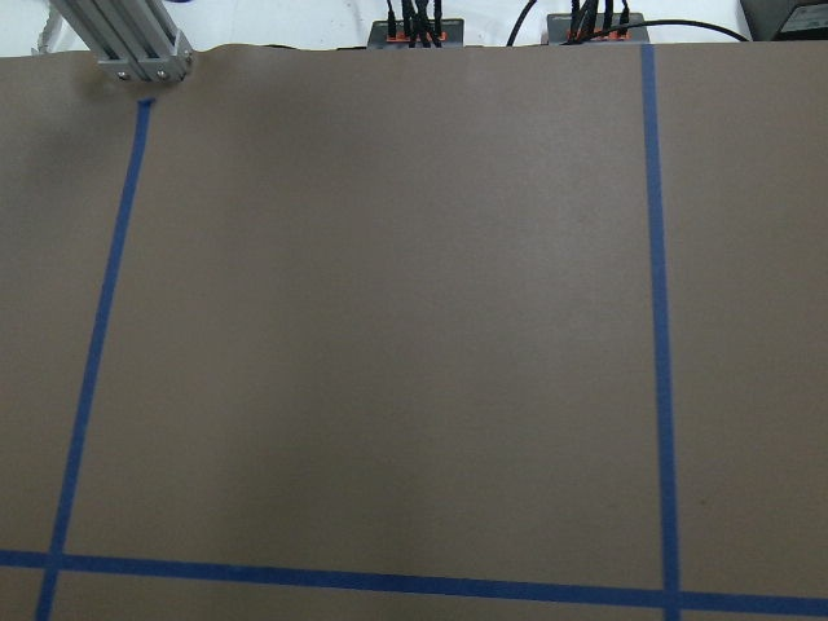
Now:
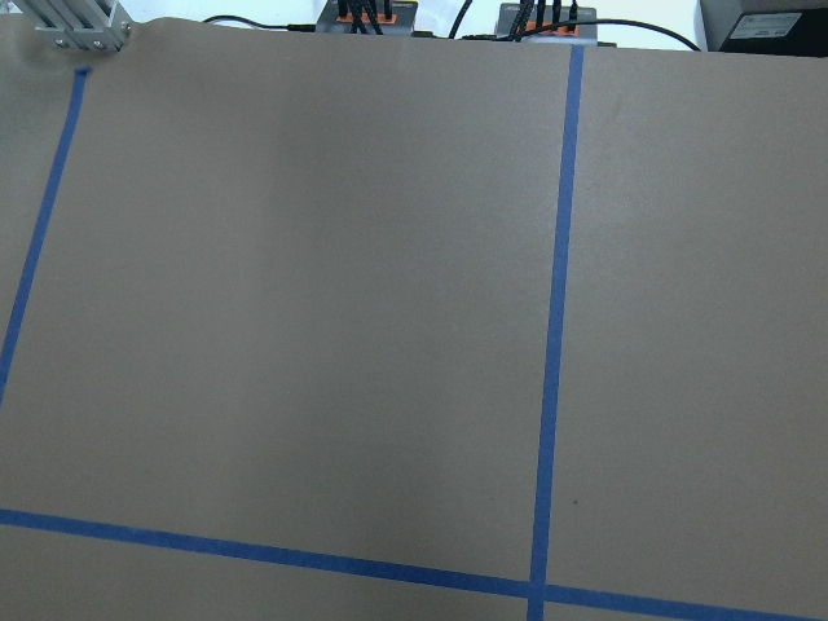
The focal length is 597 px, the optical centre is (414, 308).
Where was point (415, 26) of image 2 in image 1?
[465, 41]
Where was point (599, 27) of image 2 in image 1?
[649, 29]
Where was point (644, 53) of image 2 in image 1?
[714, 47]
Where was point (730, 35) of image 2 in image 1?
[781, 28]
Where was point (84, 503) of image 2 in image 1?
[185, 541]
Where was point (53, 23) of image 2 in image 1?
[117, 55]
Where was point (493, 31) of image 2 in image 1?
[545, 41]
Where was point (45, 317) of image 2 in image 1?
[128, 350]
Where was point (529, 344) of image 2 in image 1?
[635, 343]
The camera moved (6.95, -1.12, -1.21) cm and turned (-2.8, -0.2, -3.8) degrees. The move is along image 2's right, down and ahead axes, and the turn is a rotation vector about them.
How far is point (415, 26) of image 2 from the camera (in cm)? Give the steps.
Match in image 1: (465, 41)
Lens distortion: small
With the camera's turn undone = (465, 41) rotated by (2.8, 0.2, 3.8) degrees = (487, 9)
Parallax in x = 487 − 415 = 72 px
Pixels from centre = 487 − 414 = 73 px
Depth = (focal length × move right − pixels from centre × move ahead) ÷ parallax = (597 × 6.95 − 73 × (-1.21)) ÷ 72 = (4149.15 − (-88.33)) ÷ 72 = 4237.48 ÷ 72 = 58.9 cm
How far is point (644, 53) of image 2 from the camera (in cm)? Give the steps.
Match in image 1: (714, 47)
Lens distortion: small
With the camera's turn undone = (714, 47) rotated by (2.8, 0.2, 3.8) degrees = (741, 32)
Parallax in x = 741 − 644 = 97 px
Pixels from centre = 741 − 414 = 327 px
Depth = (focal length × move right − pixels from centre × move ahead) ÷ parallax = (597 × 6.95 − 327 × (-1.21)) ÷ 97 = (4149.15 − (-395.67)) ÷ 97 = 4544.82 ÷ 97 = 46.9 cm
